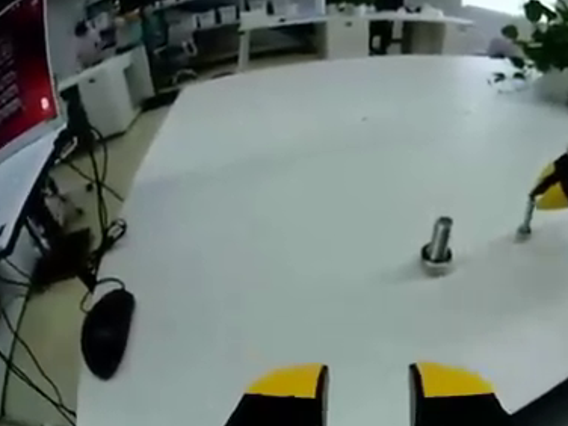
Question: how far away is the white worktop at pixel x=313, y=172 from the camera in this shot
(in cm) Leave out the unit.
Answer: 50.6

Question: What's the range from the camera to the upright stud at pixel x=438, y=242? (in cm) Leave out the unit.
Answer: 29.7

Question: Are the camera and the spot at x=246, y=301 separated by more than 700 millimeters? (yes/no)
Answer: No.

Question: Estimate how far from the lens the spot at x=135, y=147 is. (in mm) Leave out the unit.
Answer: 2851

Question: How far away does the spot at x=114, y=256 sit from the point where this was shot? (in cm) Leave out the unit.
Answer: 43.5

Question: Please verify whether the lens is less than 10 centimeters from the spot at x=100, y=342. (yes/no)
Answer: No.

